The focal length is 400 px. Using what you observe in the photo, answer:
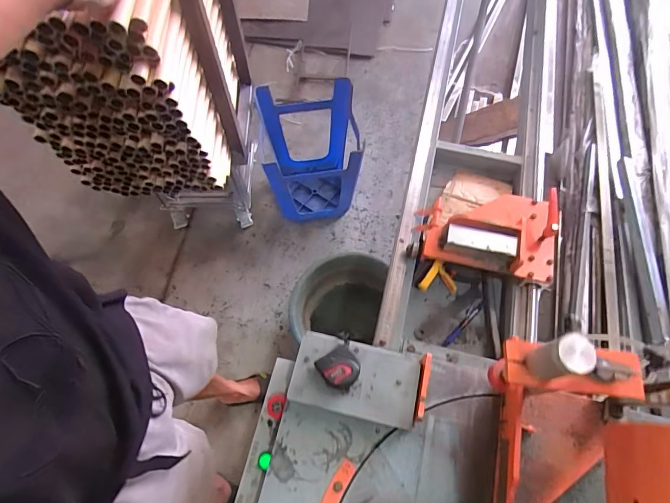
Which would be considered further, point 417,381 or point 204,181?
point 204,181

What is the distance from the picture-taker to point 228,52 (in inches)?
48.72

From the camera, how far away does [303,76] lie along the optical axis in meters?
1.89

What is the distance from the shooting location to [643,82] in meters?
1.73

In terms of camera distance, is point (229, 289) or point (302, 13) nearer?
point (229, 289)

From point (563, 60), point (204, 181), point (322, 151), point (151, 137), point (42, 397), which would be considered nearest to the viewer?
point (42, 397)

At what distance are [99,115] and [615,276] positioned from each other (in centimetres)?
161.0

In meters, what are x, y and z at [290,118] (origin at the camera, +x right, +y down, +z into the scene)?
(-0.197, -0.585, 1.771)

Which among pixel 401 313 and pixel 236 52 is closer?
pixel 401 313

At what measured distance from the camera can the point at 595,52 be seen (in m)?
1.83

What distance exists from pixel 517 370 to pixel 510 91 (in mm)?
1707

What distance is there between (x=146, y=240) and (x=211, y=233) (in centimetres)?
33.0

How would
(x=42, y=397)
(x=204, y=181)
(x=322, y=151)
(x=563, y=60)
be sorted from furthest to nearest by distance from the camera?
(x=563, y=60) > (x=322, y=151) > (x=204, y=181) > (x=42, y=397)

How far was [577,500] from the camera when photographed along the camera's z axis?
1.964ft

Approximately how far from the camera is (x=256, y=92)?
4.461 feet

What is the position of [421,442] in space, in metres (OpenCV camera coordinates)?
(0.138, 0.306, 0.644)

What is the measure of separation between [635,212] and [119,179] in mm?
1715

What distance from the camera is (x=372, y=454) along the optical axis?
0.64m

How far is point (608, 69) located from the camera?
5.837 ft

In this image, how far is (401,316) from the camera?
2.664 ft

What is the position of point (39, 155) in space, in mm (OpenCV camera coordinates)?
(-1108, -361, 1508)

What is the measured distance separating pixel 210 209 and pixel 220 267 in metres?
0.26

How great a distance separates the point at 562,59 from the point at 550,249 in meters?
1.72
